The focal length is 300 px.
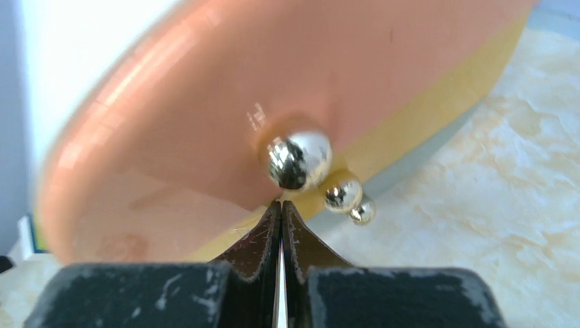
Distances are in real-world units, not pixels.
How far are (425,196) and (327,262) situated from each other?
219 millimetres

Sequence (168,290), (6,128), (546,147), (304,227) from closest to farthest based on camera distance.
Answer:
(168,290) < (304,227) < (546,147) < (6,128)

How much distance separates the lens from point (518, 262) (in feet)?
0.75

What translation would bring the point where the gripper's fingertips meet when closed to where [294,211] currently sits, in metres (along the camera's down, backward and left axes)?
(-0.001, 0.025, -0.006)

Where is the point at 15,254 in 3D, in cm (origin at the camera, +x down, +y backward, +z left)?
(14.0, -46.1, 43.3)

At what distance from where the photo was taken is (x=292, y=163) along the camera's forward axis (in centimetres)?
10.4

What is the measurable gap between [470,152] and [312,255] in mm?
239

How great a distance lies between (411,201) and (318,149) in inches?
7.66

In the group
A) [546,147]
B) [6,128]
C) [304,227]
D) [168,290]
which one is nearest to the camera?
[168,290]

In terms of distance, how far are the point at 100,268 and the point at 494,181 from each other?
0.953 feet

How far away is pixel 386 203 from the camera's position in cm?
27.6

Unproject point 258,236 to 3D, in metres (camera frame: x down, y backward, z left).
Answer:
(0.023, -0.097, 0.011)

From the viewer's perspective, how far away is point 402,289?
0.107 feet

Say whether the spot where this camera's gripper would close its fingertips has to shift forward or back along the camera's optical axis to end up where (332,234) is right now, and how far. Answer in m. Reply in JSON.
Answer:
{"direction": "forward", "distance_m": 0.139}

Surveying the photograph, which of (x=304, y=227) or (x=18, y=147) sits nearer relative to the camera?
(x=304, y=227)

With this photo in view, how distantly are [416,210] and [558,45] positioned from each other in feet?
0.62

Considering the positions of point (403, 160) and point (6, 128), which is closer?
point (403, 160)

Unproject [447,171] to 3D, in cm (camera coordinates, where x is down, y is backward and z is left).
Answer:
(0.5, -26.4, -14.1)

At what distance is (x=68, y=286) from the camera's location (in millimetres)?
33

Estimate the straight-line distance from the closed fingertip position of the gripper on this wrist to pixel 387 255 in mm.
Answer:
160

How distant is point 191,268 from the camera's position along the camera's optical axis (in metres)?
0.03

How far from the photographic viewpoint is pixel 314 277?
3.4 centimetres

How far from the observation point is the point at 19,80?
1.323ft

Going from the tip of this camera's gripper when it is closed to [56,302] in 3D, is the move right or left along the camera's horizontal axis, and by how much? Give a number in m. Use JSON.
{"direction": "left", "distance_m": 0.021}

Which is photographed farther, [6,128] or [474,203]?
[6,128]

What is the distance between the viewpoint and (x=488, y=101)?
26.6 cm

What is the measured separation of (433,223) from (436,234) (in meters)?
0.01
